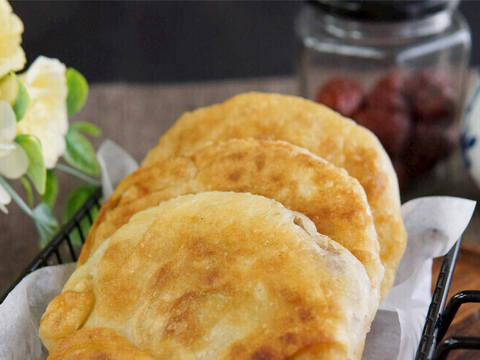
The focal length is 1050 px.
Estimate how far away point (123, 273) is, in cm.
39.2
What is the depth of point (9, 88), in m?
0.437
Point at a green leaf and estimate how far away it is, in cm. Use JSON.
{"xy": [34, 160], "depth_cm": 44.5}
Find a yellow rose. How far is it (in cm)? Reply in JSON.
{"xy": [46, 106], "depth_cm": 46.0}
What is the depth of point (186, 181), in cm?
42.2
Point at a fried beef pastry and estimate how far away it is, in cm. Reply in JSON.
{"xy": [212, 320], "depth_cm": 37.0}
